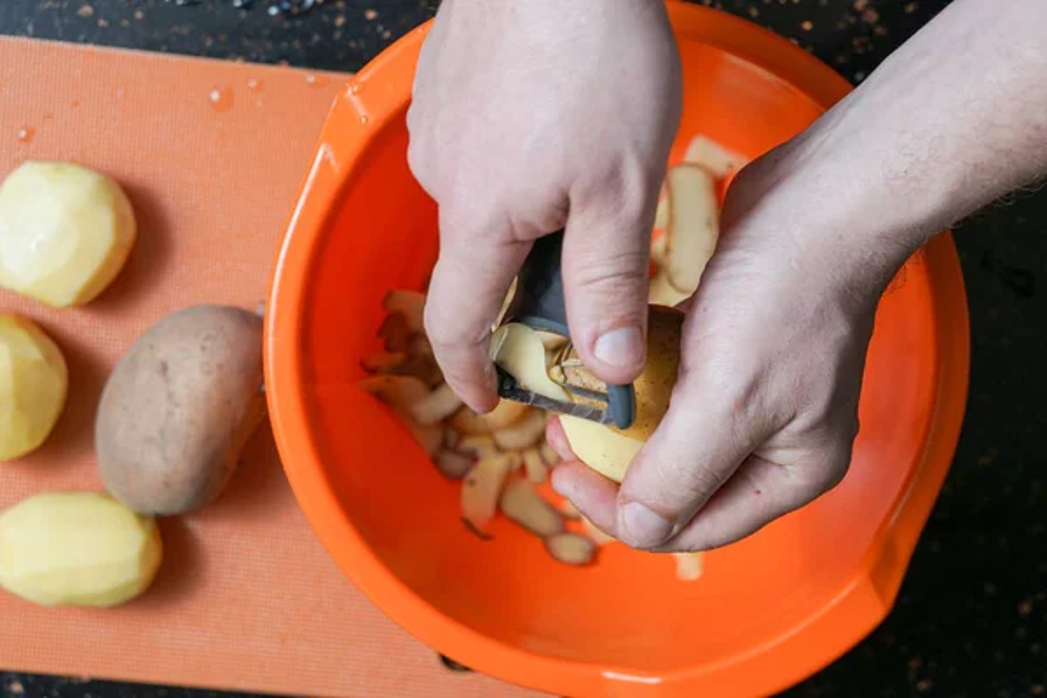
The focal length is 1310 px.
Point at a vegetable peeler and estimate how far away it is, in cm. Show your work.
Position in the image: (554, 318)
Edge pixels: (527, 255), (594, 421)
Apparent span = sqrt((594 - 527)^2 + (421 - 255)^2) = 179 px
True span: about 5.4 cm
Depth = focal length * true span / apparent span = 1310 * 5.4 / 179 = 39.5 cm
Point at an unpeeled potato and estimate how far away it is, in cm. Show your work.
Position in the image: (182, 409)
Edge pixels: (131, 508), (232, 307)
Apparent span = sqrt((232 - 131)^2 + (508 - 307)^2) = 225 px
True span: about 9.2 cm
Depth = focal length * true span / apparent span = 1310 * 9.2 / 225 = 53.6 cm
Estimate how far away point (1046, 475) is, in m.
0.596
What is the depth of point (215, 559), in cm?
58.4
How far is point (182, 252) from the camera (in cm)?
58.2
